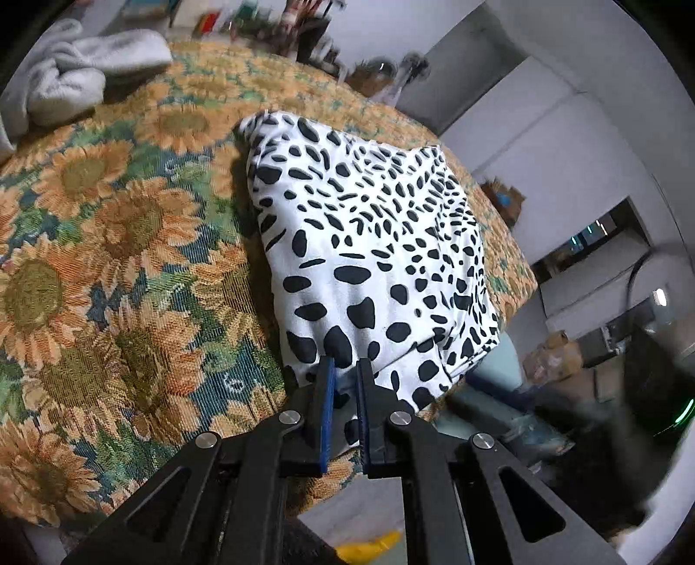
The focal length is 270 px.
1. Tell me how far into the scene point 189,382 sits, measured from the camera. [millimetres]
102
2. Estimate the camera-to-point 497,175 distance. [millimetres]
2916
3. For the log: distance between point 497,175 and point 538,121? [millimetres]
1073
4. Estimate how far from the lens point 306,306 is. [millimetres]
125
